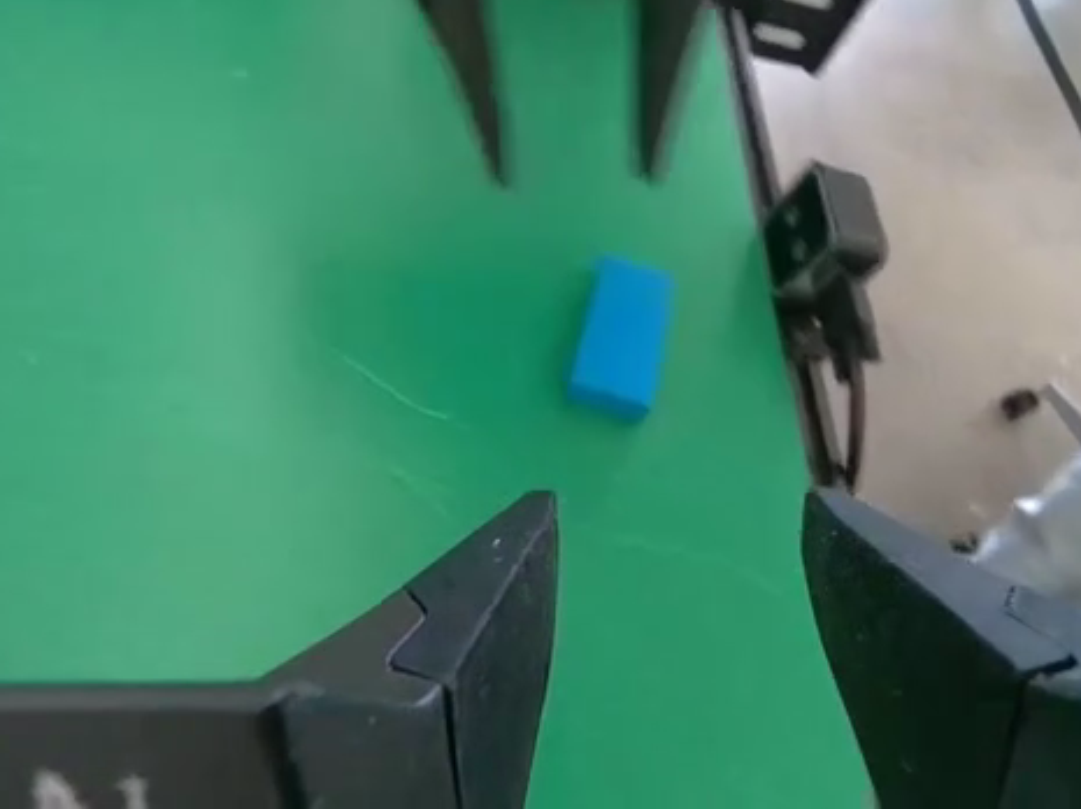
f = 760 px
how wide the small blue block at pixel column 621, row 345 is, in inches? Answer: I'd say 1.2 in.
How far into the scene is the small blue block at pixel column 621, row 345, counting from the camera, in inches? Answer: It's about 10.6 in away.
